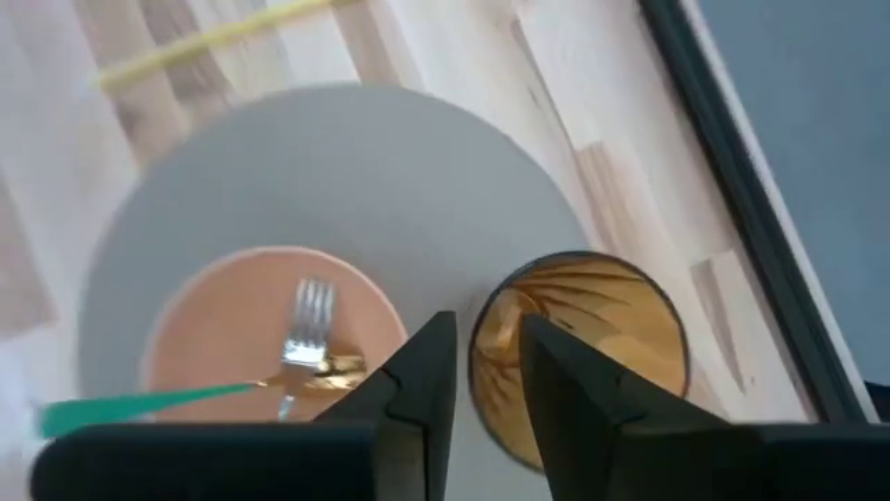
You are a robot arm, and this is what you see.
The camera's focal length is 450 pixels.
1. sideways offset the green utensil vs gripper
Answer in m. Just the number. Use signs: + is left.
0.193
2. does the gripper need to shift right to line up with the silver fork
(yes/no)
No
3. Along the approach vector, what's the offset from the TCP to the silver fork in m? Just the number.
0.156
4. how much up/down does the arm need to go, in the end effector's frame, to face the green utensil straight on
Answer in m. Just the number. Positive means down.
0.093
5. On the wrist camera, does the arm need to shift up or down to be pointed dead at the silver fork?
down
